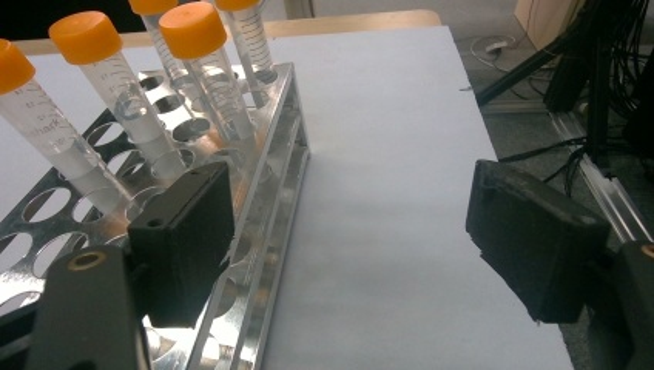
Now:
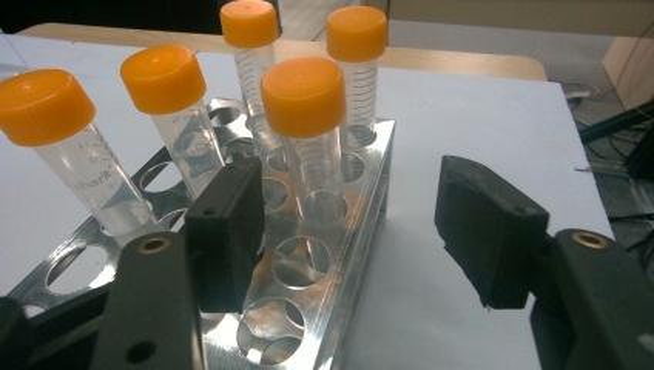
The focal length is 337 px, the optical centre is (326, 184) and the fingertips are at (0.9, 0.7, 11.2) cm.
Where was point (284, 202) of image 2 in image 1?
[207, 131]
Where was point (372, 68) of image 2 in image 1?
[254, 14]
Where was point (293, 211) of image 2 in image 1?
[215, 135]
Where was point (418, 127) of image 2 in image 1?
[332, 79]
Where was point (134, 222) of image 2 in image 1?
[87, 165]
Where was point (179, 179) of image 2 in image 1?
[121, 131]
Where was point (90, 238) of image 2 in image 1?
[52, 185]
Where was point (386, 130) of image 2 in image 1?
[285, 69]
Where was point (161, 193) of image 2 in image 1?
[106, 145]
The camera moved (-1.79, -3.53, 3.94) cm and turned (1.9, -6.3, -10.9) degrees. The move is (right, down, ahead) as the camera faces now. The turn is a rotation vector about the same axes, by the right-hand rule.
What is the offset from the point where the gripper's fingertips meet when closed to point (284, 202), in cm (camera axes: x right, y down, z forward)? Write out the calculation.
Match in image 1: (207, 131)
Lens distortion: small
Without the rotation = (207, 131) rotated by (-1.9, 6.3, 10.9) degrees = (258, 126)
Parallax in y = 126 − 202 = -76 px
Pixels from centre = 126 − 184 = -58 px
Depth = (focal length × move down − pixels from centre × move ahead) ÷ parallax = (337 × (-3.53) − (-58) × 3.94) ÷ (-76) = (-1189.61 − (-228.52)) ÷ (-76) = -961.09 ÷ (-76) = 12.6 cm
Right of the camera = (x − centre x) × depth ÷ focal length = (284 − 326) × 12.6 ÷ 337 = -1.6 cm
Down from the camera = (y − centre y) × depth ÷ focal length = (202 − 184) × 12.6 ÷ 337 = 0.7 cm
Offset = (right, down, depth) − fingertips = (-1.6, 0.7, 12.6) − (0.9, 0.7, 11.2) = (-2.5, 0.0, 1.4) cm
Between the fingers? maybe
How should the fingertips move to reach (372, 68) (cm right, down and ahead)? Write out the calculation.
Match in image 1: (254, 14)
Lens distortion: small
Without the rotation = (254, 14) rotated by (-1.9, 6.3, 10.9) degrees = (324, 23)
Parallax in x = 324 − 372 = -48 px
Pixels from centre = 324 − 326 = -2 px
Depth = (focal length × move right − pixels from centre × move ahead) ÷ parallax = (337 × (-1.79) − (-2) × 3.94) ÷ (-48) = (-603.23 − (-7.88)) ÷ (-48) = -595.35 ÷ (-48) = 12.4 cm
Right of the camera = (x − centre x) × depth ÷ focal length = (372 − 326) × 12.4 ÷ 337 = 1.7 cm
Down from the camera = (y − centre y) × depth ÷ focal length = (68 − 184) × 12.4 ÷ 337 = -4.3 cm
Offset = (right, down, depth) − fingertips = (1.7, -4.3, 12.4) − (0.9, 0.7, 11.2) = (0.8, -5.0, 1.2) cm
Between the fingers? no
